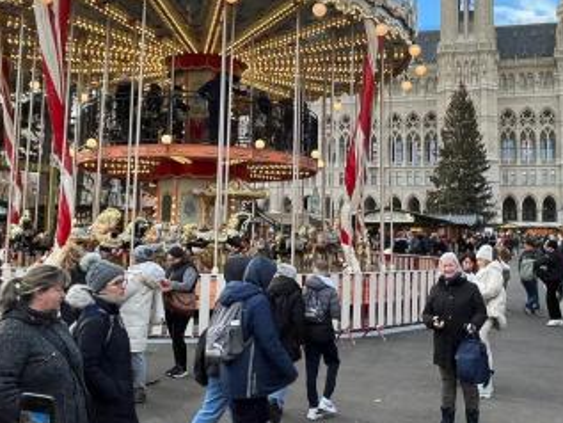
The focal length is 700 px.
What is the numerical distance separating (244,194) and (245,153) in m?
1.70

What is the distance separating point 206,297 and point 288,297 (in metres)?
4.22

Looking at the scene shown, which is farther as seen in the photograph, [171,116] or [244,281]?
[171,116]

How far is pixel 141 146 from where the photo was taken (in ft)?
47.3

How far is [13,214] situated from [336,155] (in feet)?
191

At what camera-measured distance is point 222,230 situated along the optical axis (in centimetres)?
1414

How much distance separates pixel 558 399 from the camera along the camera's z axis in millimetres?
7573

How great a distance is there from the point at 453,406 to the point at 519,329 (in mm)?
7549

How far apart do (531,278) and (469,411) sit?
9.29m

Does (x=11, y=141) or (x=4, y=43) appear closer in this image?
(x=11, y=141)

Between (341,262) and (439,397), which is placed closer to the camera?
(439,397)

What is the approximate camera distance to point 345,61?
59.7 feet

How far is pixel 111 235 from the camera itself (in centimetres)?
1219

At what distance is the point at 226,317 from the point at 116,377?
38.0 inches

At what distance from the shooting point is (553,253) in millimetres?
13723

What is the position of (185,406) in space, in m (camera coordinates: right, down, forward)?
(-0.92, 1.89, 7.13)

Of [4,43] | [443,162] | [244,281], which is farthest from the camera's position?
[443,162]

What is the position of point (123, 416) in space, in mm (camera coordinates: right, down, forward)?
(-862, 1121, 4049)

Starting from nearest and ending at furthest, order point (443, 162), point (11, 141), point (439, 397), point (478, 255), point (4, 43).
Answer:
point (439, 397) < point (478, 255) < point (11, 141) < point (4, 43) < point (443, 162)

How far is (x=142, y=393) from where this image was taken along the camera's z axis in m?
7.19

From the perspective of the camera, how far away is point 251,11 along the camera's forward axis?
1456cm

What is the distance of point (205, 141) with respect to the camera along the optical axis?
51.0 feet

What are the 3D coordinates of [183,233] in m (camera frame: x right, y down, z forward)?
(-1.90, 0.42, 14.05)
